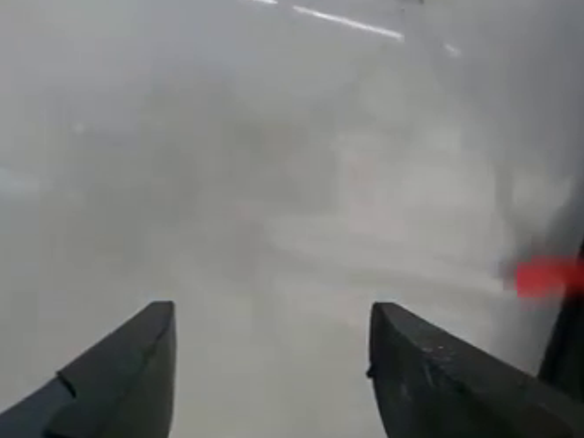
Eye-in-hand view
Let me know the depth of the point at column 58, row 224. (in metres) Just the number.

0.206

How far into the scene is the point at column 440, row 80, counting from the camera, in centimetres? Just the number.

21.8

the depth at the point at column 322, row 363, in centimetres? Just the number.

23.3

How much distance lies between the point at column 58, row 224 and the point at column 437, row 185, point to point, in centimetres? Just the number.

14.4

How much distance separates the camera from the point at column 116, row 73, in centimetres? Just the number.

19.9

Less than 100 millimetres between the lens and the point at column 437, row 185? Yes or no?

No.

